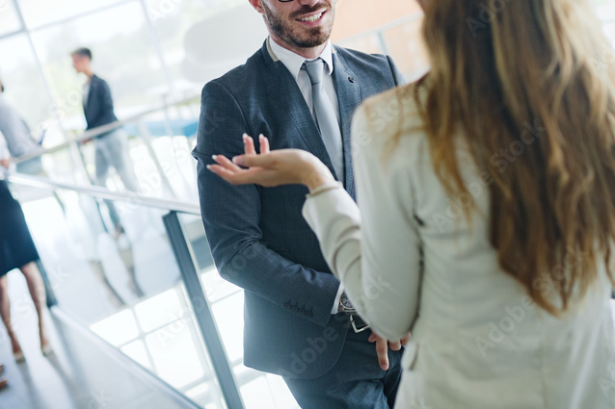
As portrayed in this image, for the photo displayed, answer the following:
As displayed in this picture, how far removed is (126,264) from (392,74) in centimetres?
252

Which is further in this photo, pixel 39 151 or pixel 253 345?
pixel 39 151

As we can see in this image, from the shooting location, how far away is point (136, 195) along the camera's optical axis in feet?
8.09

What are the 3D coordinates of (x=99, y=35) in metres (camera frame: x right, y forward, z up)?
(-3.34, 10.66, 2.73)

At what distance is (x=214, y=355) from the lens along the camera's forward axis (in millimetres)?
2426

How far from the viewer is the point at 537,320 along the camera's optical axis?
0.84m

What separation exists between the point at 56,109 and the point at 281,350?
9.79 m

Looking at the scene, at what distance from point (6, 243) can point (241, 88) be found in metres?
3.08

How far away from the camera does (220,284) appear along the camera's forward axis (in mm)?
2350

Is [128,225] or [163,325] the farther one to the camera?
[128,225]

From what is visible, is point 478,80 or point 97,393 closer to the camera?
point 478,80

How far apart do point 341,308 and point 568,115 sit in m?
0.67

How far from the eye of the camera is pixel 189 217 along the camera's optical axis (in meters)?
2.41

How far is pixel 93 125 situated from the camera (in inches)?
249

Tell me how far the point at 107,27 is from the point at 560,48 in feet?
35.6

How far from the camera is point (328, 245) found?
948 mm

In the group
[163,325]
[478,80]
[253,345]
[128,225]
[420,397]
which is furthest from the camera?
[128,225]

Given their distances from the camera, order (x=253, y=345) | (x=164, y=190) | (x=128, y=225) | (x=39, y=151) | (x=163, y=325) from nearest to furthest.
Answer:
(x=253, y=345) → (x=163, y=325) → (x=128, y=225) → (x=39, y=151) → (x=164, y=190)

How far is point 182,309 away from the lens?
2.69m

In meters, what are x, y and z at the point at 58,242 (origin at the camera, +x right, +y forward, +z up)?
(-1.62, 4.35, -0.25)

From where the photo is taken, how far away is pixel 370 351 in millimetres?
1412

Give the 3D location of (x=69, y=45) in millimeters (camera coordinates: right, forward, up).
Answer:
(-3707, 10306, 2478)

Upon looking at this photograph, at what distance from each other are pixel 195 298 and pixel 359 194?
1619 millimetres
